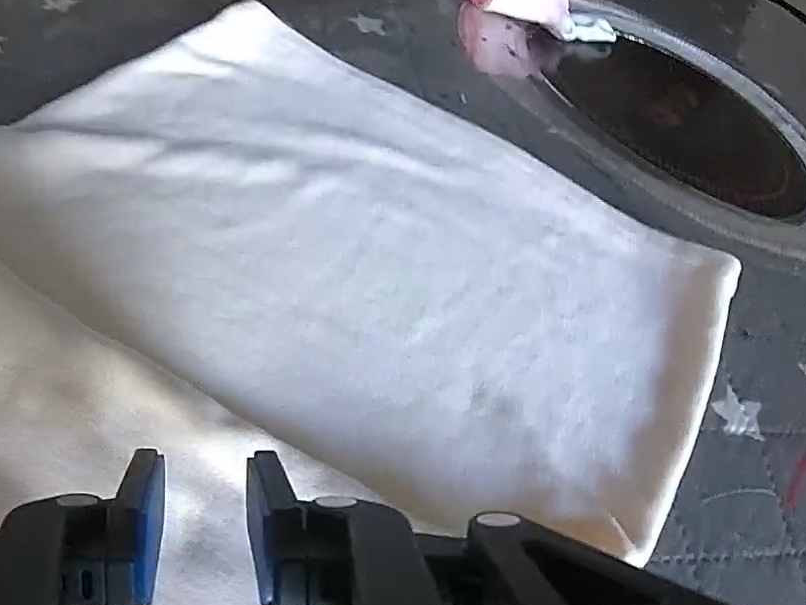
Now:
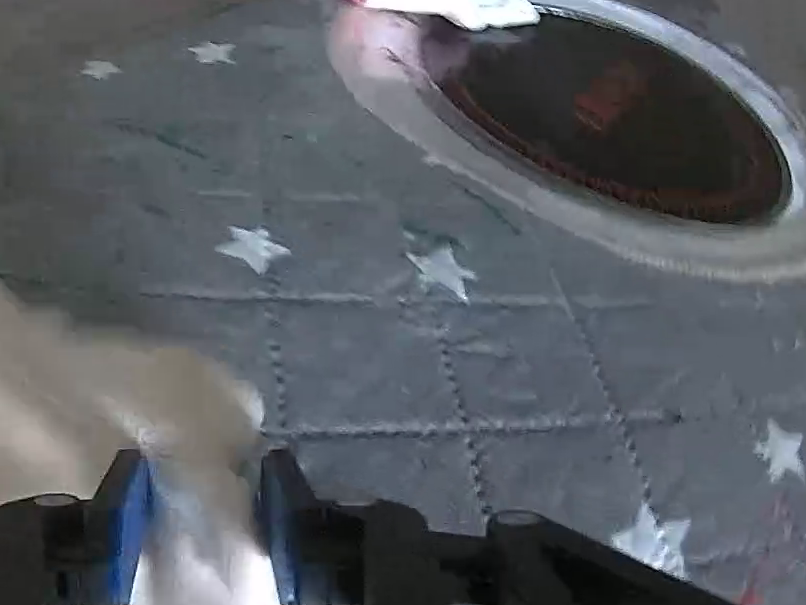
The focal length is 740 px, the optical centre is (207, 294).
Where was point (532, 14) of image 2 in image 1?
[611, 36]
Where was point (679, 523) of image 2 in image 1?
[750, 402]
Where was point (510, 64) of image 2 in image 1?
[594, 72]
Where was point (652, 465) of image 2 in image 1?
[729, 361]
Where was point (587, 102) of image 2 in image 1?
[659, 109]
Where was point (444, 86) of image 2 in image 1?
[549, 79]
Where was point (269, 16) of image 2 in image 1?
[402, 3]
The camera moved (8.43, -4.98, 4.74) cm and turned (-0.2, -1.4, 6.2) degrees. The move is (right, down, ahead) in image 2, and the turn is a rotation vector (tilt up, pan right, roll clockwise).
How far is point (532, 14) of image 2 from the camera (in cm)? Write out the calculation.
In image 1: (611, 36)
Lens distortion: too large to triangulate
Depth: about 41.5 cm
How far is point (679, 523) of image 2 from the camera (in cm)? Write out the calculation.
In image 1: (750, 402)
Lens distortion: too large to triangulate
Depth: about 18.1 cm
